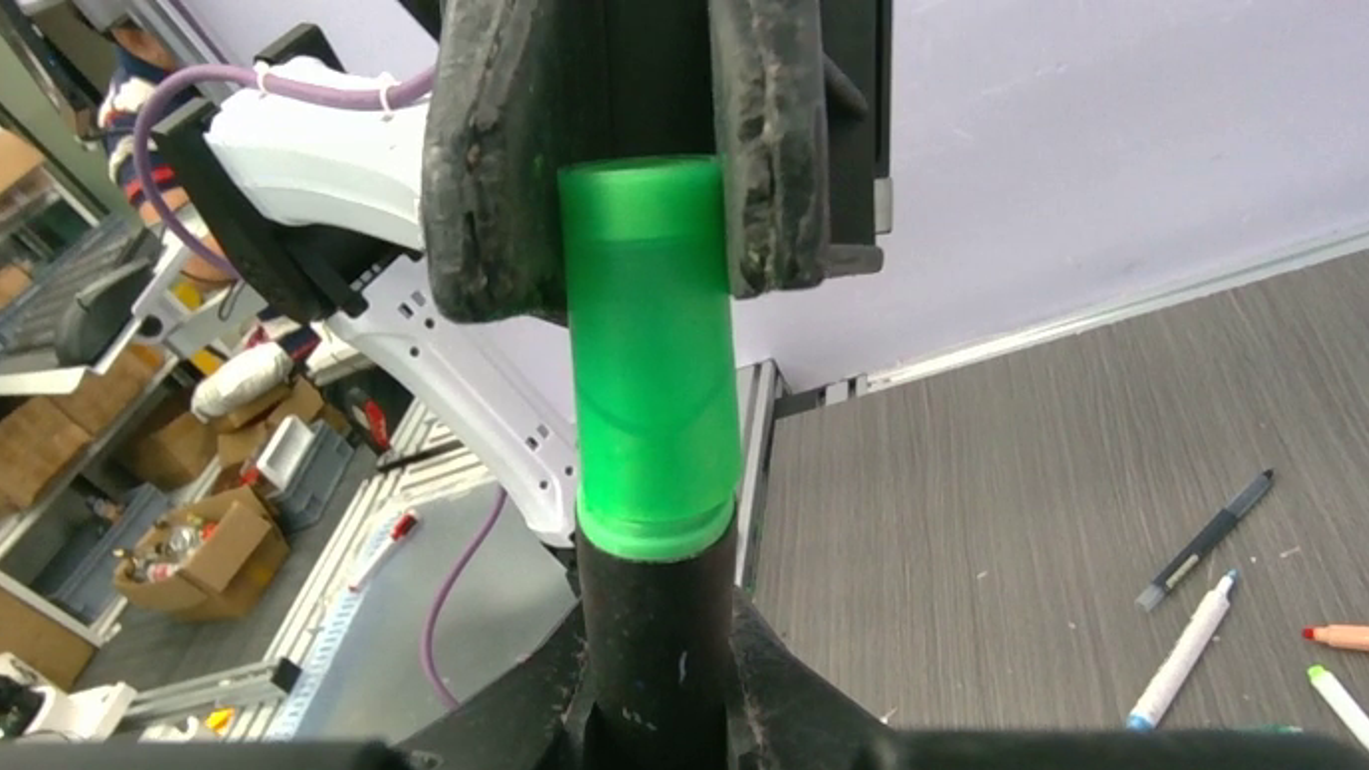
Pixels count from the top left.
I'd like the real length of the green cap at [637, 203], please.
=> around 3.6 centimetres
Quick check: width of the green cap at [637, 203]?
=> around 1.4 centimetres
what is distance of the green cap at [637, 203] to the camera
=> around 6.6 centimetres
